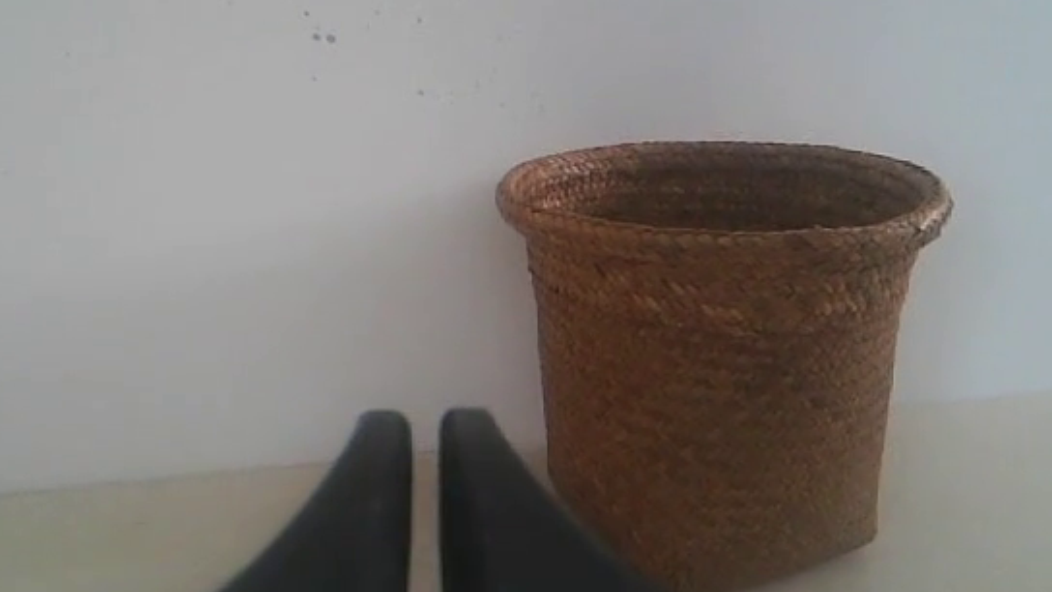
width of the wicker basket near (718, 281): 20.9 cm
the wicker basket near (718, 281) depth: 47.9 cm
